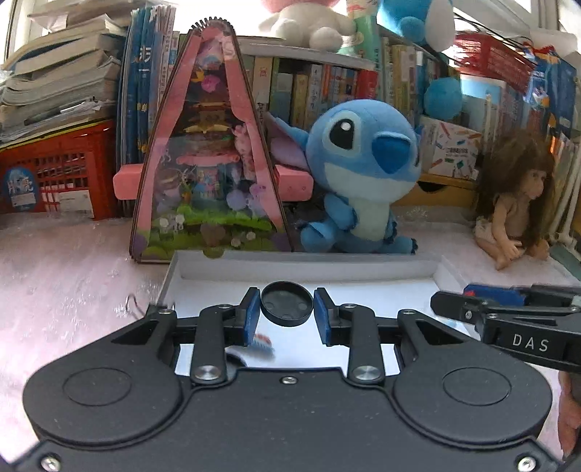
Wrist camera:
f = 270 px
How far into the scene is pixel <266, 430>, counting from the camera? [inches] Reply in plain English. The estimated depth of pixel <266, 430> from the camera is 1.7 in.
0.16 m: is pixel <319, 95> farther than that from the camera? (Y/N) Y
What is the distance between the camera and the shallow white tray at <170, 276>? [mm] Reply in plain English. The shallow white tray at <170, 276> sits 223 mm from the camera.
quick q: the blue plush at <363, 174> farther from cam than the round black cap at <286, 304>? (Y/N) Y
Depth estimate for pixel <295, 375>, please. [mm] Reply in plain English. The depth of pixel <295, 375> is 60 mm.
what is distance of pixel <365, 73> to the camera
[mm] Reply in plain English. The depth of pixel <365, 73> is 334 mm.
